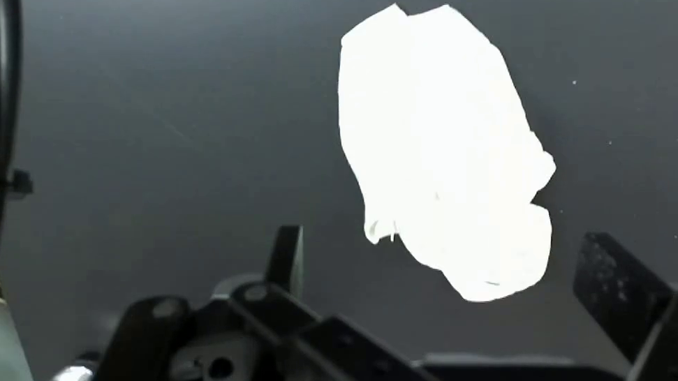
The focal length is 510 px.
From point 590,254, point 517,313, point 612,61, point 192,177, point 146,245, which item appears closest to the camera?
point 590,254

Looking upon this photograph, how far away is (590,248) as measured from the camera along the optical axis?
0.15 m

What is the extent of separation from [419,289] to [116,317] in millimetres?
386

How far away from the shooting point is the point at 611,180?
1.436ft

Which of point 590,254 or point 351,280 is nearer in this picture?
point 590,254

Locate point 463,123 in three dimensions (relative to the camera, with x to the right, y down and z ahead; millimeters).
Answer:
(109, -59, 446)

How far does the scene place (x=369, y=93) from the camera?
46.2cm

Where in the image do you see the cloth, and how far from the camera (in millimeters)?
(441, 138), 456 millimeters

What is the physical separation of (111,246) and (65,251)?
70 mm

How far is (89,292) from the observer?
2.119ft

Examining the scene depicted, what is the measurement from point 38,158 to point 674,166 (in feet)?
2.13

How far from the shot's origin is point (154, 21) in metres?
0.50

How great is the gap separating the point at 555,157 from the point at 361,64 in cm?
18.9

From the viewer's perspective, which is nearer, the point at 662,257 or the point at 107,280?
the point at 662,257

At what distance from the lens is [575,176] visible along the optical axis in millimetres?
445

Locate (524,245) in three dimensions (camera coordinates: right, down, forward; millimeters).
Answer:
(168, 50, 462)

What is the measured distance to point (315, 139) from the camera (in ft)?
1.63

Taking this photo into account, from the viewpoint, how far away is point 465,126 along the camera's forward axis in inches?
17.57
